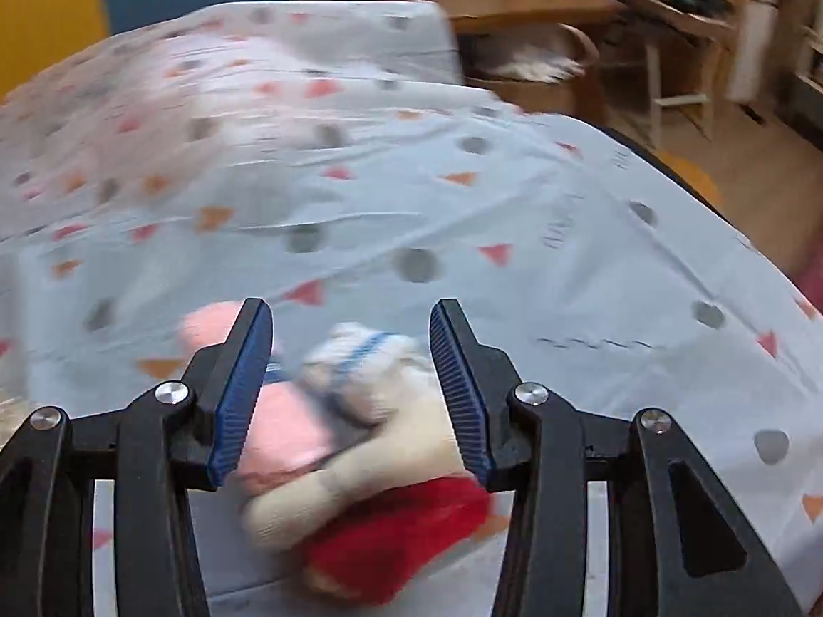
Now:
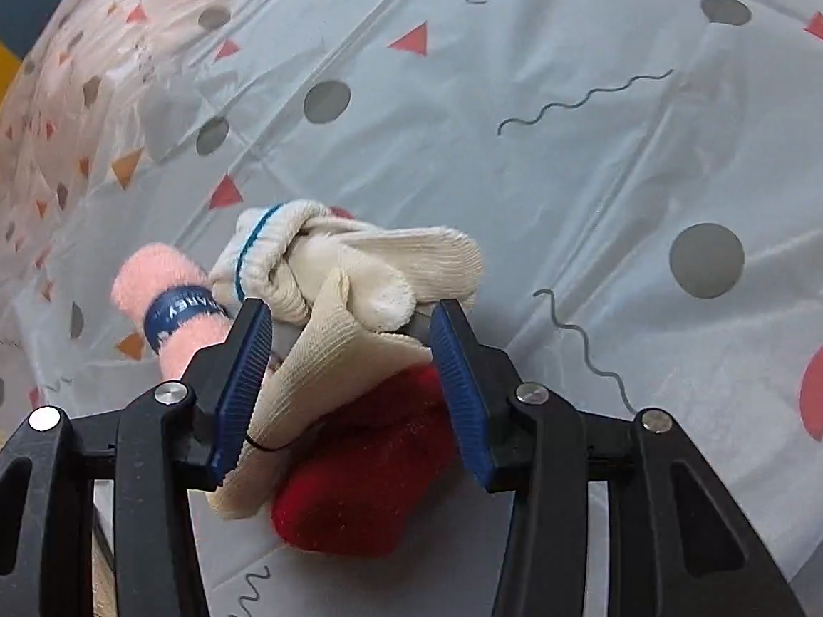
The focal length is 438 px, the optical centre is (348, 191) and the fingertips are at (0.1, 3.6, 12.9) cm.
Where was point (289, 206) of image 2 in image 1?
[398, 338]
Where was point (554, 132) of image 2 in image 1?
[572, 358]
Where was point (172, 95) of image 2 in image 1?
[278, 182]
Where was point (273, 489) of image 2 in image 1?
[315, 533]
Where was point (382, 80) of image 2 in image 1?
[466, 271]
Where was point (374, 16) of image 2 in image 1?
[472, 217]
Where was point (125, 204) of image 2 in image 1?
[196, 246]
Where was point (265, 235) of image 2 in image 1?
[381, 351]
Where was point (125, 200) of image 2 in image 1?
[196, 242]
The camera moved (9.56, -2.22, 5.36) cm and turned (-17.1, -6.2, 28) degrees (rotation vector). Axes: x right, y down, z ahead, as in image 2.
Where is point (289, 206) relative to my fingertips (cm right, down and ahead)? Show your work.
Match in image 1: (398, 338)
Lens distortion: small
Corrected for the turn = (398, 338) rotated by (17.1, 6.2, -28) degrees = (474, 158)
Shift in x = 474 - 289 = 185 px
Pixels from centre = 474 - 348 = 126 px
Depth = (focal length · move right - pixels from centre · move ahead) / shift = (438 · 9.56 - 126 · 5.36) / 185 = (4187.28 - 675.36) / 185 = 3511.92 / 185 = 19.0 cm
Right of the camera = (x - centre x) · depth / focal length = (289 - 348) · 19.0 / 438 = -2.6 cm
Down from the camera = (y - centre y) · depth / focal length = (206 - 191) · 19.0 / 438 = 0.7 cm
Offset = (right, down, depth) - fingertips = (-2.6, 0.7, 19.0) - (0.1, 3.6, 12.9) = (-2.7, -2.9, 6.1) cm
Between the fingers? no
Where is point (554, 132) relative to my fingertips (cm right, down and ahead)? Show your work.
Match in image 1: (572, 358)
Lens distortion: too large to triangulate
Depth by eye ≈ 17.8 cm
Right of the camera ≈ 9.1 cm
Down from the camera ≈ -2.7 cm
Offset = (right, down, depth) - fingertips = (9.1, -2.7, 17.8) - (0.1, 3.6, 12.9) = (9.0, -6.3, 4.9) cm
Between the fingers? no
